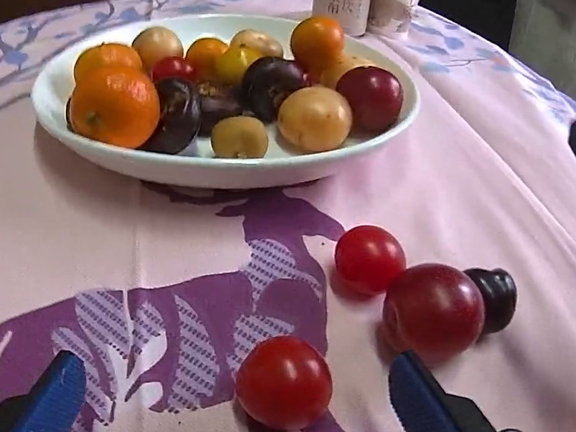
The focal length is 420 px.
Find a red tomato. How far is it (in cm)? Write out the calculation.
Pixel: (284, 383)
Opposite edges: (265, 426), (307, 341)
Span in pixels = √((307 - 265)² + (426 - 341)²) = 95 px
Physical span ≈ 2.9 cm
Depth = focal length · physical span / span in pixels = 420 · 2.9 / 95 = 12.8 cm
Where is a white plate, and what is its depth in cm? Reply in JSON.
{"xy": [404, 119], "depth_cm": 20.5}
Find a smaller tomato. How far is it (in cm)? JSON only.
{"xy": [369, 258], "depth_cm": 15.8}
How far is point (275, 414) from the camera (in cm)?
11.7
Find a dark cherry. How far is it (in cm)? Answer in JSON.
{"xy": [498, 297], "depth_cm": 14.4}
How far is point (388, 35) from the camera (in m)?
0.418
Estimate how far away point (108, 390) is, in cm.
13.7
